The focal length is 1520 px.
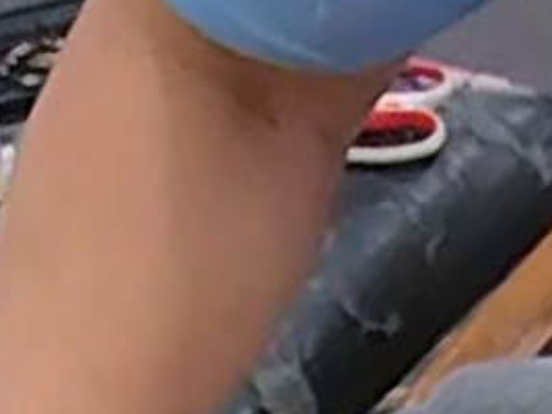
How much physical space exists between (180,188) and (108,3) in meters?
0.063

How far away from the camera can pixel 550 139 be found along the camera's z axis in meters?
0.943

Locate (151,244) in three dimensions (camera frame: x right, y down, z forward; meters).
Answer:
(-0.034, 0.010, 0.420)

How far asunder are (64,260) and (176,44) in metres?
0.071

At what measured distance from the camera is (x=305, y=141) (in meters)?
0.457

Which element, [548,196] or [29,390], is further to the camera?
[548,196]

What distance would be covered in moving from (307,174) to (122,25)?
0.071 metres

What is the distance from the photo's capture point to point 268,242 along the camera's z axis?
0.446 meters

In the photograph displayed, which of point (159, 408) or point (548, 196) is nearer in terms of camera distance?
point (159, 408)

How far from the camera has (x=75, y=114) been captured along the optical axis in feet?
1.432

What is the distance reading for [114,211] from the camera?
420 mm

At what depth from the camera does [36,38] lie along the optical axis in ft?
3.397

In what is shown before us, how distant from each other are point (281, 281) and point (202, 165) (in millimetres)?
46

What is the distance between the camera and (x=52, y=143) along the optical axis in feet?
1.428

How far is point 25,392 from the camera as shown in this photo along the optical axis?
408 millimetres

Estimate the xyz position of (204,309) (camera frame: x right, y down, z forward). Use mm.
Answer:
(-20, 29, 429)

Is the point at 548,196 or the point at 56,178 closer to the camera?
the point at 56,178

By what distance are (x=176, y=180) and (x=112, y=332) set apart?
1.82 inches

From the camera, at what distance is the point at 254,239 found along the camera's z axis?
0.442m

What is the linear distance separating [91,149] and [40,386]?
0.069 m

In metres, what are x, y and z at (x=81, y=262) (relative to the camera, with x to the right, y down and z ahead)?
(-0.053, 0.015, 0.416)
